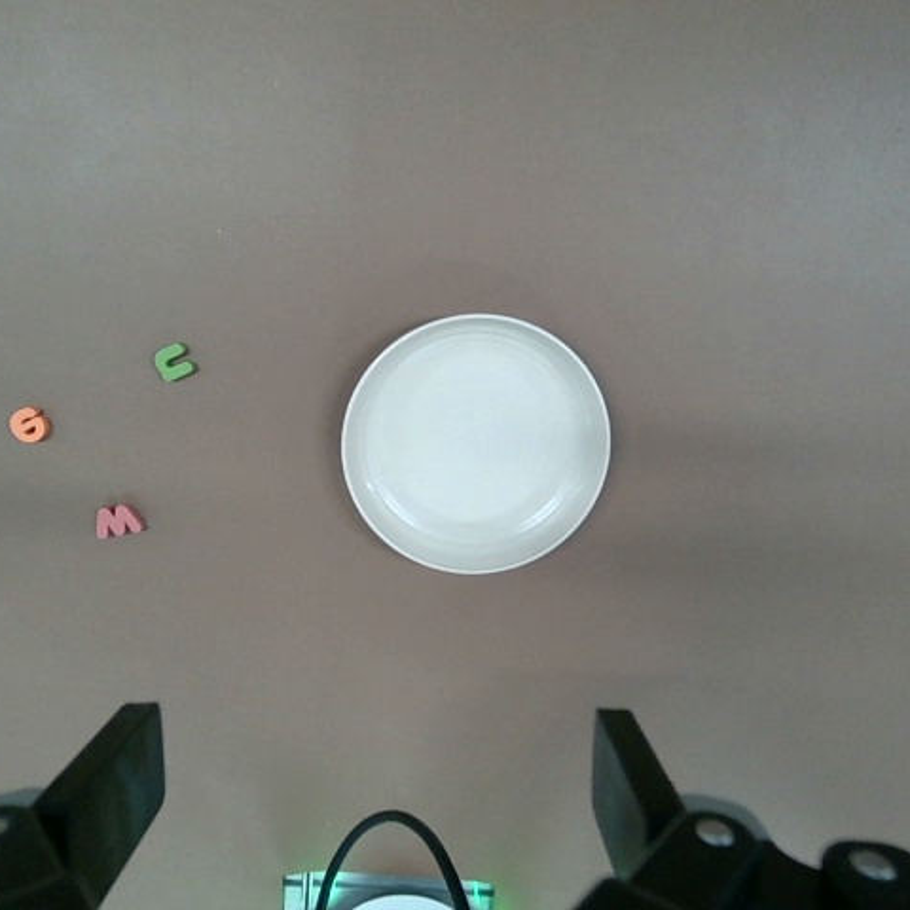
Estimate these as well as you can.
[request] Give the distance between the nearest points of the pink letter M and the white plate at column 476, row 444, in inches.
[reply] 7
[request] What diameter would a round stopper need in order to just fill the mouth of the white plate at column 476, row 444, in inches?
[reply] 7
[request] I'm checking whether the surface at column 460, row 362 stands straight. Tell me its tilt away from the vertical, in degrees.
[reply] 85
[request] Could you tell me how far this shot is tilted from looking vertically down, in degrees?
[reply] 16
